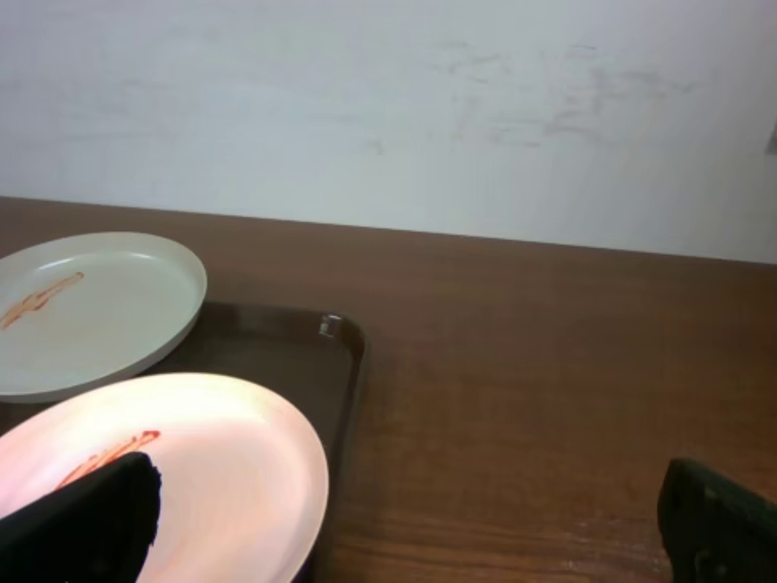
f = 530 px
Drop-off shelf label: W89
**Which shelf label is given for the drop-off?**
The drop-off shelf label is W89.

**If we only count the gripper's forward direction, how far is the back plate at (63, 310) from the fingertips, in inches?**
roughly 11.7 inches

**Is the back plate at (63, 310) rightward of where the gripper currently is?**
nope

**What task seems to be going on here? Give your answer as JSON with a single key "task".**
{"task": "handling or clearing used plates on a tray"}

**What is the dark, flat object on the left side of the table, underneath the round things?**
A dark serving tray

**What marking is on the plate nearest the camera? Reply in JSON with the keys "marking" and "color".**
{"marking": "streaky smear", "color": "orange-red"}

